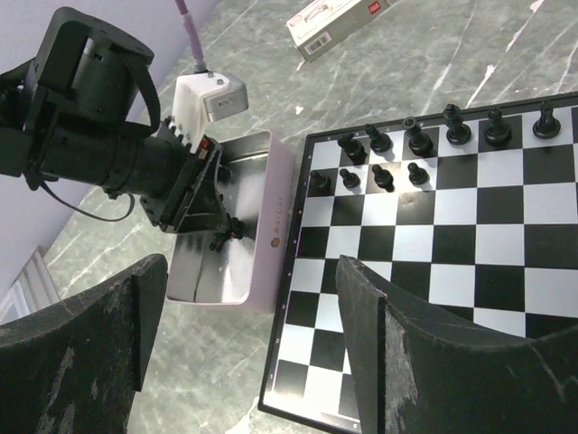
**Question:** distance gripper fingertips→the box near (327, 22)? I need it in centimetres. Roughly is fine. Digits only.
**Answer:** 41

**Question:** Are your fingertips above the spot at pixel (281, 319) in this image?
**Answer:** yes

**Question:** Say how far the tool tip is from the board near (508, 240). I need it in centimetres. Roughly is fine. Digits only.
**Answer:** 23

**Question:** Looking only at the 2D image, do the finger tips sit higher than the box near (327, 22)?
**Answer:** no

